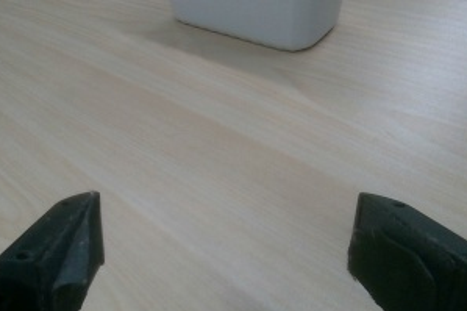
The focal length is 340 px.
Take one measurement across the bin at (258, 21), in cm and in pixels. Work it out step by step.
Actual size ≈ 11.7 cm
Edges: (194, 25), (335, 25)
Apparent size = 335 − 194 = 141 px
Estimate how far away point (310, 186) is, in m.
0.18
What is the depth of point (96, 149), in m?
0.23
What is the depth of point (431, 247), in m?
0.07
